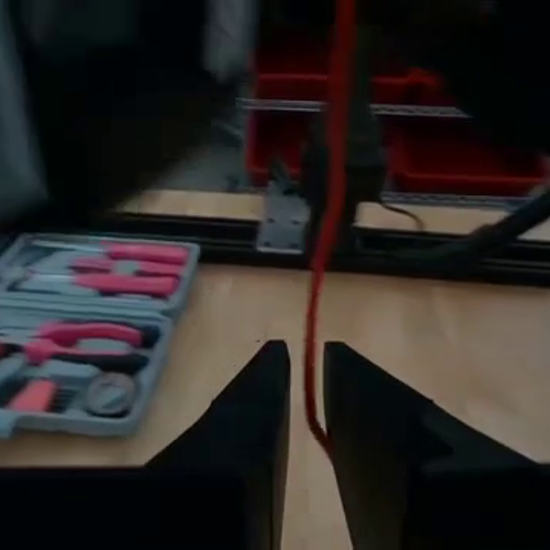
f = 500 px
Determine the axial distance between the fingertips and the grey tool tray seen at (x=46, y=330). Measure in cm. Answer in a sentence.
The remaining forward travel before the fingers are even with the grey tool tray seen at (x=46, y=330) is 29.1 centimetres.
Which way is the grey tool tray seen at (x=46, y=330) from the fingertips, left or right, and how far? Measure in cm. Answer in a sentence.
The arm's lateral step to align the jaws with the grey tool tray seen at (x=46, y=330) is 20.0 centimetres to the left.
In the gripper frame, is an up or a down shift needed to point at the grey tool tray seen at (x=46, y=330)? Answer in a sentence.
In the tool frame, pointing straight at the grey tool tray seen at (x=46, y=330) requires the gripper to move down.
